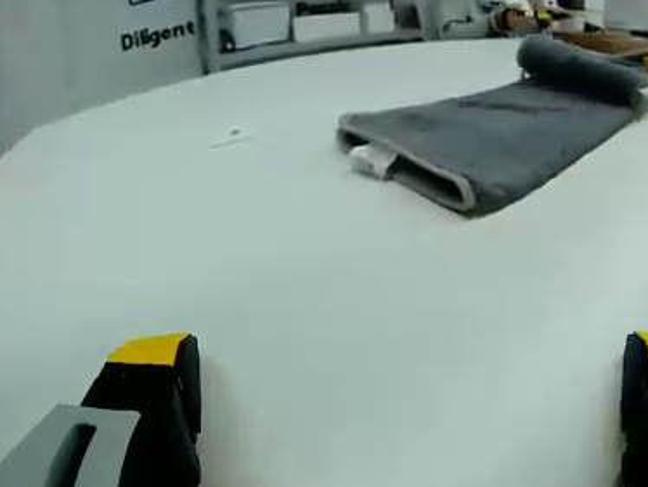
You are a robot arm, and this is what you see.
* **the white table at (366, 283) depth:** 15.8 cm.
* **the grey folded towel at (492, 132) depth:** 25.9 cm.
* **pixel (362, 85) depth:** 49.2 cm.
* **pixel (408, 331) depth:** 13.2 cm.
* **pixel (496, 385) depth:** 10.4 cm.
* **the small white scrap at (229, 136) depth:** 35.9 cm.
